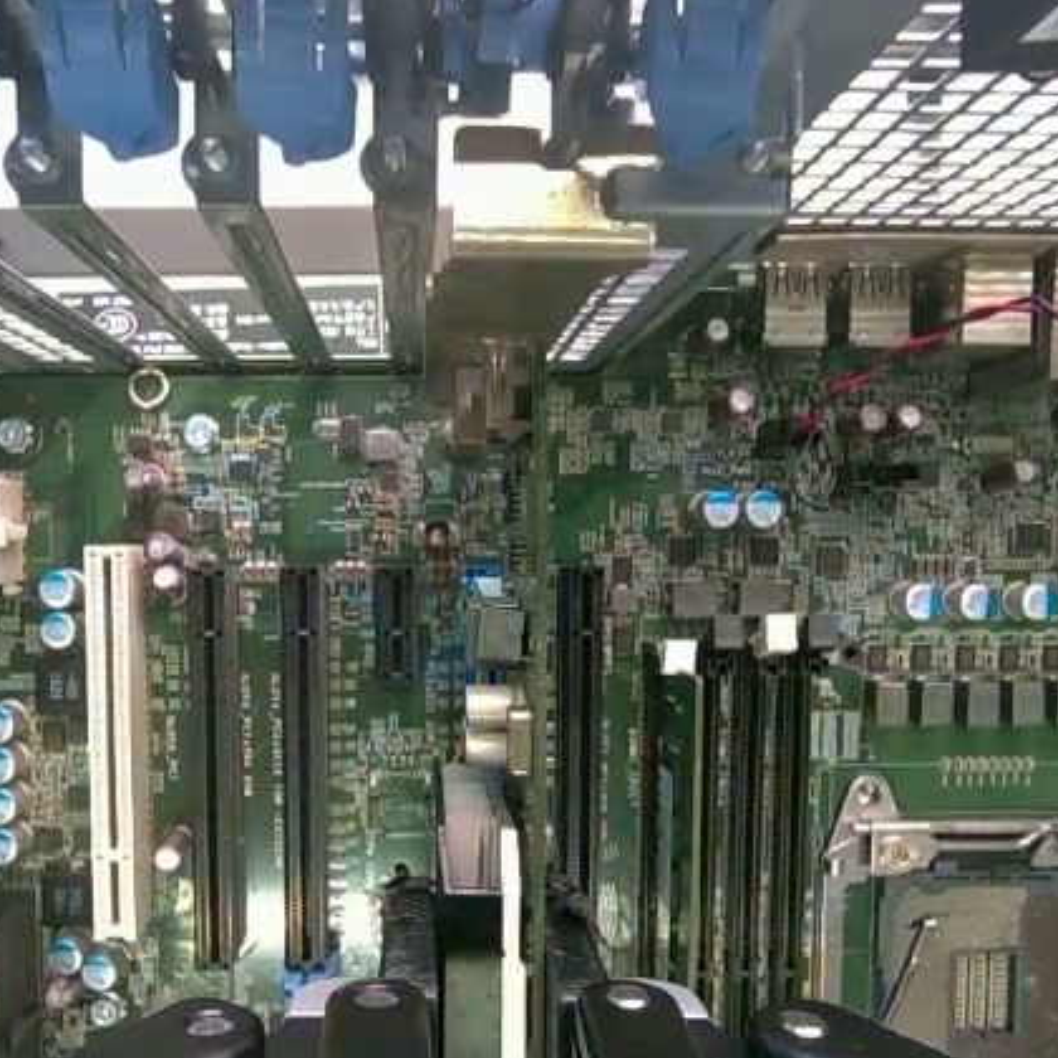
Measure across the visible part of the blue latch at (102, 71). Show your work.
Actual span ≈ 1.2 cm
Edge pixels: (49, 80), (171, 60)
Span in pixels = sqrt((171 - 49)^2 + (80 - 60)^2) = 124 px
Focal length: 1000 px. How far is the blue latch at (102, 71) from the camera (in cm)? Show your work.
Depth = focal length * actual span / span in pixels = 1000 * 1.2 / 124 = 9.7 cm
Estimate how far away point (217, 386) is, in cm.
22.0
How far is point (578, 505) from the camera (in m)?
0.223
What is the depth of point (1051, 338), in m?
0.192
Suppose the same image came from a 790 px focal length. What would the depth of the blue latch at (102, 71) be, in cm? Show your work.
Depth = focal length * actual span / span in pixels = 790 * 1.2 / 124 = 7.6 cm
